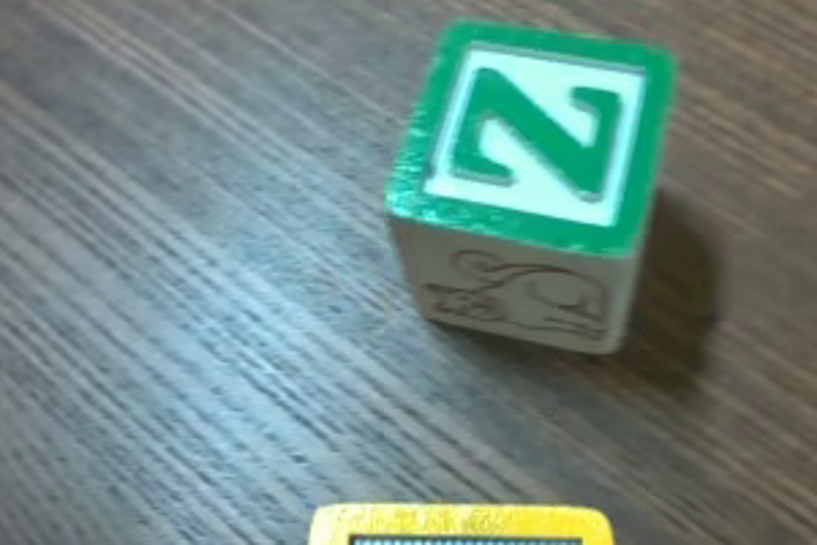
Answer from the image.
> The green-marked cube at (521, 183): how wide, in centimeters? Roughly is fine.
3 centimeters or so.
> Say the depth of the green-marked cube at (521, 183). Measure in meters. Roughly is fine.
I'd say 0.11 meters.
